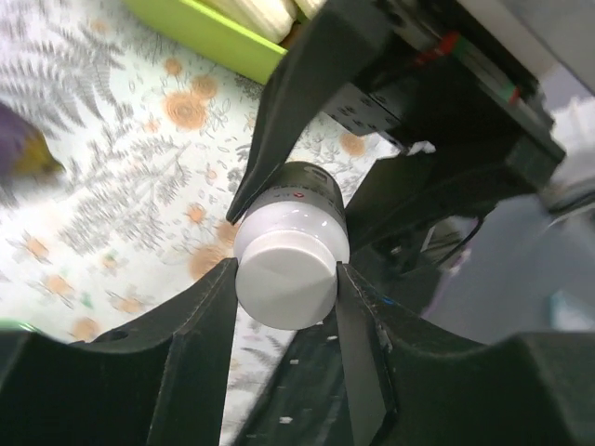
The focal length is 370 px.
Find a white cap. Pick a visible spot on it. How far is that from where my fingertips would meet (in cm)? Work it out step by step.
Where the fingertips would meet: pixel (286, 270), depth: about 14.9 cm
White cap: pixel (284, 289), depth: about 13.6 cm
Forward = object depth - fingertip depth = 13.6 - 14.9 = -1.3 cm
Right of the fingertips: about -0.1 cm
Down from the fingertips: about 0.5 cm
Total distance = sqrt(forward^2 + right^2 + down^2) = sqrt((-1.3)^2 + (-0.1)^2 + 0.5^2) = 1.4 cm
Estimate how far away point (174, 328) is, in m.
0.08
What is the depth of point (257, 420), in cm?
32.9
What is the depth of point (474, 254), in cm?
53.4
